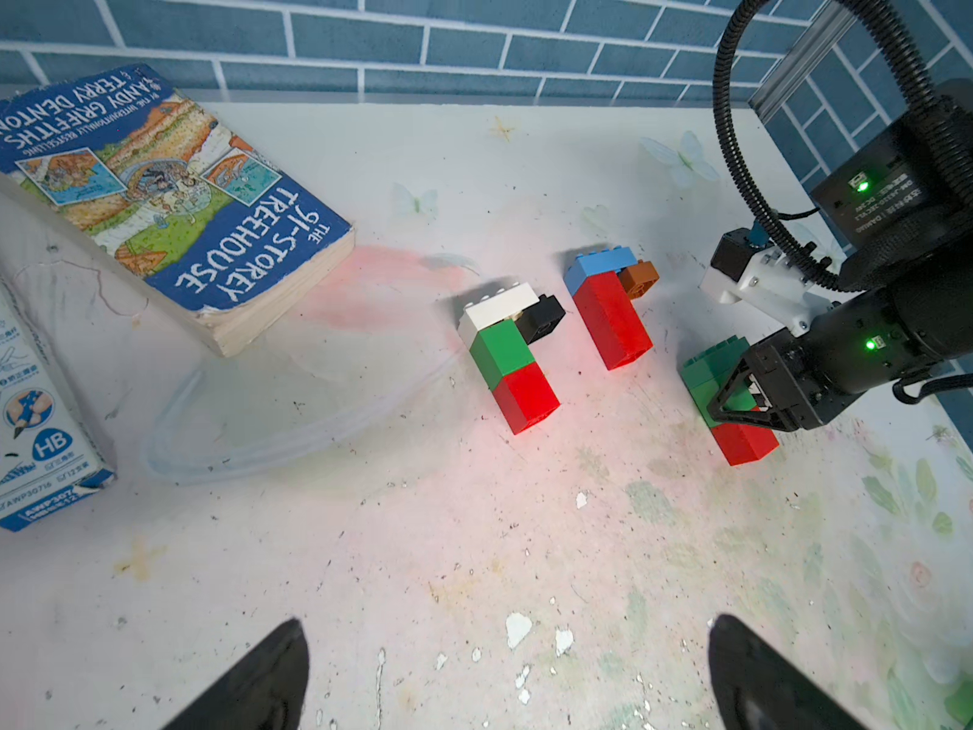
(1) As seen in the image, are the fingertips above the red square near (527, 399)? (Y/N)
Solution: N.
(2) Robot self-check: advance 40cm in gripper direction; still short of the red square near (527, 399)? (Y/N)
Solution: N
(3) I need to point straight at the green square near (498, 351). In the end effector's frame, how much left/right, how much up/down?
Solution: 0.007m to the left, then 0.030m down.
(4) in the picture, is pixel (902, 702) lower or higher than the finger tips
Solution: Lower.
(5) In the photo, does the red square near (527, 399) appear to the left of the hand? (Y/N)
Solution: N
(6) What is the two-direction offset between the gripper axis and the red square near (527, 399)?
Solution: 0.015m to the right, then 0.058m down.
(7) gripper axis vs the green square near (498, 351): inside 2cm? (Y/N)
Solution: N
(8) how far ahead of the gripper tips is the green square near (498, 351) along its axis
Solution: About 0.232m.
